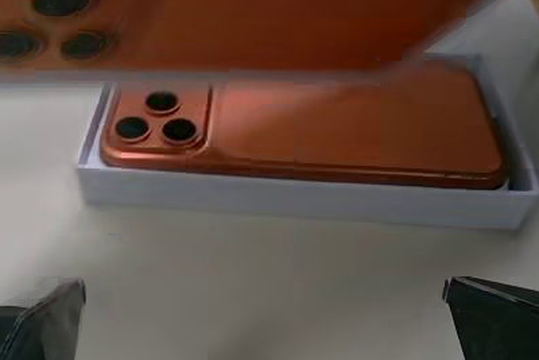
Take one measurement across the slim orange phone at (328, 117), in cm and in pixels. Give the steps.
True span ≈ 14.8 cm
Endpoints: (110, 106), (494, 126)
Span in pixels = √((494 − 110)² + (126 − 106)²) = 385 px
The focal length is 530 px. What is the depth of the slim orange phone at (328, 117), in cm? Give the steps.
Distance = focal length × true span / span in pixels = 530 × 14.8 / 385 = 20.4 cm
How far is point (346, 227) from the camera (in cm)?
19.4
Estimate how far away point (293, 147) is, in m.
0.194
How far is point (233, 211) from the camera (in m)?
0.199
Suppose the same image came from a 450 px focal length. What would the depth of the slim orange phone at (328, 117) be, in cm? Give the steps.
Distance = focal length × true span / span in pixels = 450 × 14.8 / 385 = 17.3 cm
